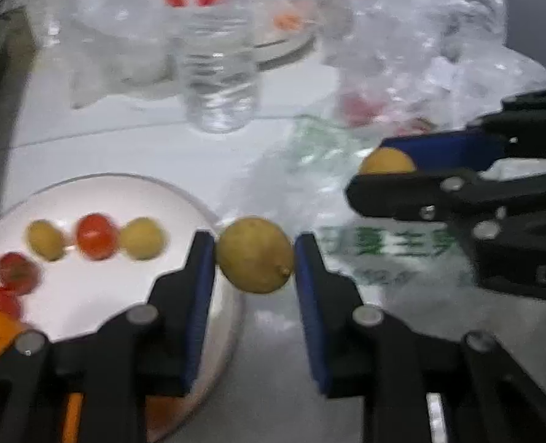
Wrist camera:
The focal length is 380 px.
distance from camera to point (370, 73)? It's about 26.4 cm away.
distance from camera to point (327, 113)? It's about 26.2 cm away.
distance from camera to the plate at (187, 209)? It's about 20.9 cm away.
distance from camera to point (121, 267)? It's about 21.1 cm away.
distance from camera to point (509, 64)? It's about 23.9 cm away.
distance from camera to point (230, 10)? It's about 22.5 cm away.
